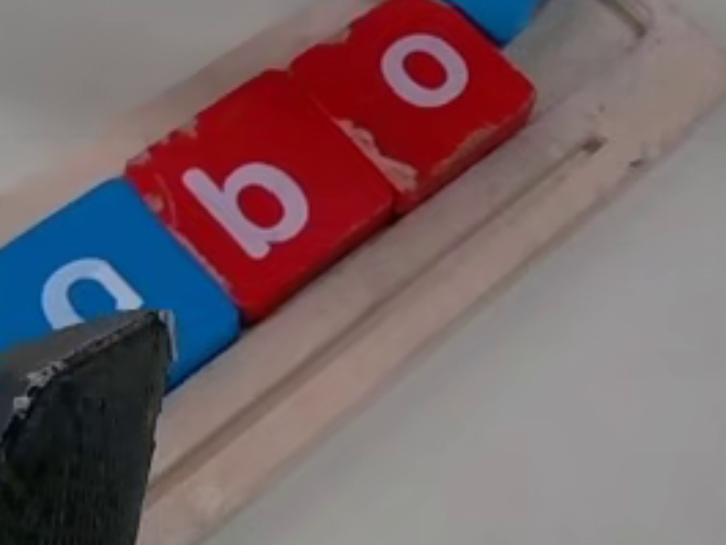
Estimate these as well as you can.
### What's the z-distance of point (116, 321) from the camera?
Seen from the camera, point (116, 321) lies at a depth of 9.6 centimeters.

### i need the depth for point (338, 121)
The range from the camera to point (338, 121) is 17.5 centimeters.

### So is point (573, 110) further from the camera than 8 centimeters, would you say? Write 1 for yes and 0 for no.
1

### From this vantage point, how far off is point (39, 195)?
The distance between the lens and point (39, 195) is 17.6 centimeters.

